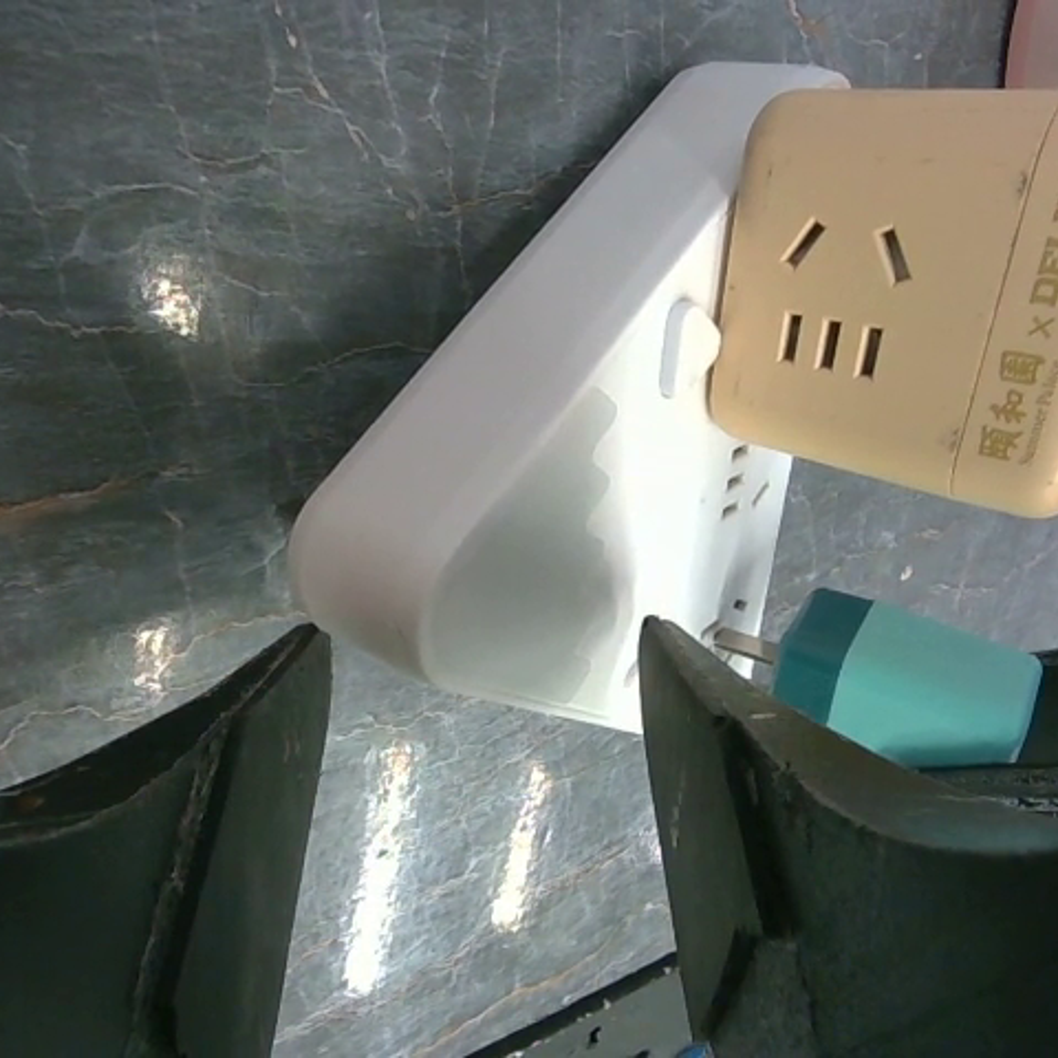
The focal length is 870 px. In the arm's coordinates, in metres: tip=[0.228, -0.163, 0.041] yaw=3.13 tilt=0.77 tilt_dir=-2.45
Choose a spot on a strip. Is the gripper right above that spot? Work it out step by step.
Strip: pixel (547, 505)
Where the gripper would land: (483, 640)
Offset right in the image ≈ 0.003 m
Offset up in the image ≈ 0.029 m
Image right, in the arm's axes = (cos(yaw), sin(yaw)) = (cos(3.13), sin(3.13)) = (-1.000, 0.012)
Image up, in the arm's axes = (-sin(yaw), cos(yaw)) = (-0.012, -1.000)
Move = offset right · image right + offset up · image up = 0.003 · (-1.000, 0.012) + 0.029 · (-0.012, -1.000) = (-0.003, -0.029) m
New position = tip + move = (0.228, -0.163) + (-0.003, -0.029) = (0.225, -0.192) m
Distance to move = √((-0.003)² + (-0.029)²) = 0.029 m
Lined up (within 0.02 m)? 0.029 ≥ 0.02, so no
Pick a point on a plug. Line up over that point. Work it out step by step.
Plug: pixel (907, 684)
Where the gripper would land: (483, 640)
Offset right in the image ≈ 0.065 m
Offset up in the image ≈ -0.012 m
Image right, in the arm's axes = (cos(yaw), sin(yaw)) = (cos(3.13), sin(3.13)) = (-1.000, 0.012)
Image up, in the arm's axes = (-sin(yaw), cos(yaw)) = (-0.012, -1.000)
Move = offset right · image right + offset up · image up = 0.065 · (-1.000, 0.012) + (-0.012) · (-0.012, -1.000) = (-0.065, 0.013) m
New position = tip + move = (0.228, -0.163) + (-0.065, 0.013) = (0.163, -0.150) m
Distance to move = √((-0.065)² + 0.013²) = 0.066 m
Lined up already (within 0.02 m)? 0.066 ≥ 0.02, so no
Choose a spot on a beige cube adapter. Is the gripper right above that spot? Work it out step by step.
Beige cube adapter: pixel (931, 287)
Where the gripper would land: (483, 640)
Offset right in the image ≈ 0.047 m
Offset up in the image ≈ 0.061 m
Image right, in the arm's axes = (cos(yaw), sin(yaw)) = (cos(3.13), sin(3.13)) = (-1.000, 0.012)
Image up, in the arm's axes = (-sin(yaw), cos(yaw)) = (-0.012, -1.000)
Move = offset right · image right + offset up · image up = 0.047 · (-1.000, 0.012) + 0.061 · (-0.012, -1.000) = (-0.048, -0.060) m
New position = tip + move = (0.228, -0.163) + (-0.048, -0.060) = (0.180, -0.223) m
Distance to move = √((-0.048)² + (-0.060)²) = 0.077 m
Lined up (within 0.02 m)? 0.077 ≥ 0.02, so no
